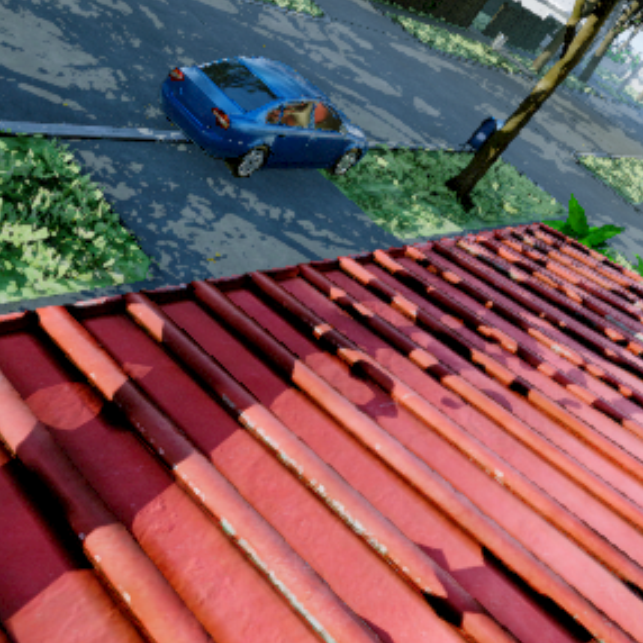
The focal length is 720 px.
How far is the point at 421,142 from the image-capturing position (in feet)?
59.7

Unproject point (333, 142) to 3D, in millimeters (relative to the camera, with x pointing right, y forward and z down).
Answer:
(178, 12202, -3135)

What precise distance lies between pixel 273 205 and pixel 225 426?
9565 millimetres

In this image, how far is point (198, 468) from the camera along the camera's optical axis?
1327mm

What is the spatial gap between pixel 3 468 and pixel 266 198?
32.7 feet

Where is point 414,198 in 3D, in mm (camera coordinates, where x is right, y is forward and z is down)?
(1805, 14549, -2543)

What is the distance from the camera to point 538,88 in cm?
1494

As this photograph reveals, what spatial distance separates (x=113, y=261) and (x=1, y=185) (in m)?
1.56

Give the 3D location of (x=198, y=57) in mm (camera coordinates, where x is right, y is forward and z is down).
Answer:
(-2537, 13955, -5463)

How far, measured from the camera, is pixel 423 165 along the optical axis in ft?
53.2

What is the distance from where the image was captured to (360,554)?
1370 mm

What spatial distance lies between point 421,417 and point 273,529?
648mm

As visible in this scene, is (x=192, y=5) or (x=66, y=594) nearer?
(x=66, y=594)

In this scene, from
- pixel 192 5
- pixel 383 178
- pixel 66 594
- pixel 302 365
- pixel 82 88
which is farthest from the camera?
pixel 192 5

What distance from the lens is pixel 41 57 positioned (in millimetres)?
10235

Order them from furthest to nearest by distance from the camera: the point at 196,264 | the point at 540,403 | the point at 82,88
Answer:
the point at 82,88 → the point at 196,264 → the point at 540,403

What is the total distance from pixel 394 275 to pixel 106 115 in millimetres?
8775

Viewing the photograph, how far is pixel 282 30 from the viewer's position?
19018 mm

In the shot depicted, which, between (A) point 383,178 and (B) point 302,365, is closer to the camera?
(B) point 302,365

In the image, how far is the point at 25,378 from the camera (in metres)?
1.35

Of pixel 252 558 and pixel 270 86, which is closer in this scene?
pixel 252 558

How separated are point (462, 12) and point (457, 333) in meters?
40.5

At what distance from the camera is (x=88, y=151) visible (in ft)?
29.9
